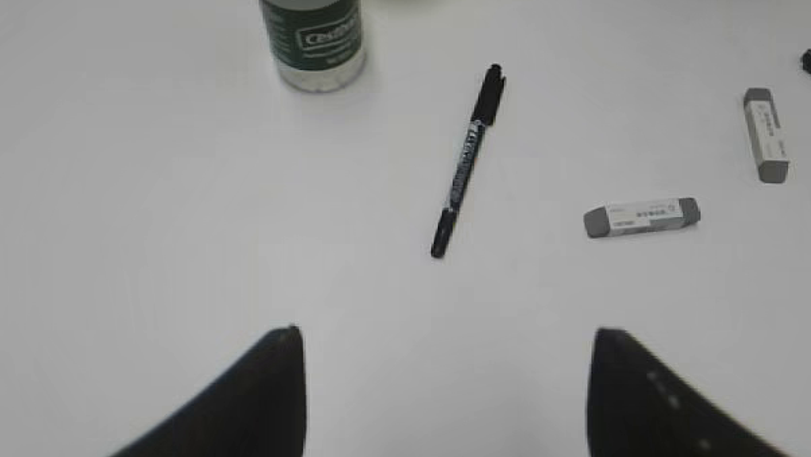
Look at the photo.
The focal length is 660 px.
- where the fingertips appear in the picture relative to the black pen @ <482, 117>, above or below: below
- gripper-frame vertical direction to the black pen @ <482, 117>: down
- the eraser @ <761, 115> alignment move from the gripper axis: right 0.204m, down 0.030m
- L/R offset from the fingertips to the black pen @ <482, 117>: right 0.028m
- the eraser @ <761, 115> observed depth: 0.423m
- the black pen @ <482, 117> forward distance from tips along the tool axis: 0.304m
